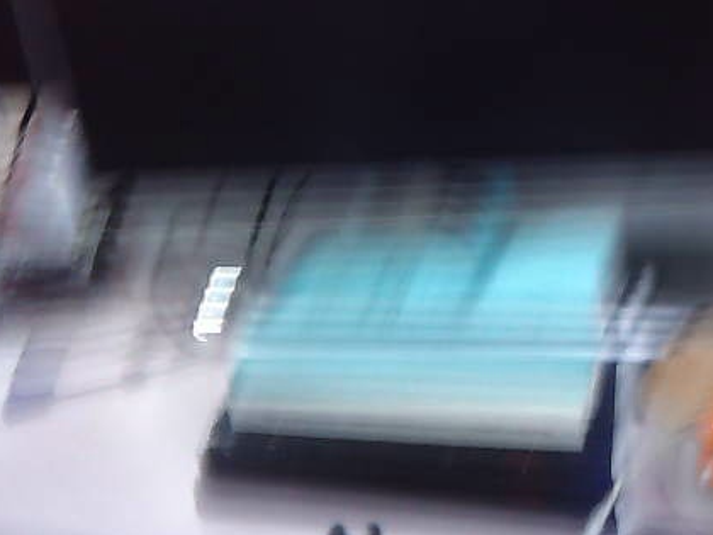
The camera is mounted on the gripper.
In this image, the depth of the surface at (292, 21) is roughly 0.494 metres.
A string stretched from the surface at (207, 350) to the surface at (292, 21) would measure 0.386 metres.
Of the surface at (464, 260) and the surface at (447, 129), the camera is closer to the surface at (447, 129).
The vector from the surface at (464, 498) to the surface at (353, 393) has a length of 0.101 metres.
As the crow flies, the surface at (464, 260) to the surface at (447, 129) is 0.164 metres.
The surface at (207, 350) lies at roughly 0.780 metres from the camera.
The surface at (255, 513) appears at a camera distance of 0.547 metres.
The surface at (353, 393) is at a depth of 0.531 metres.
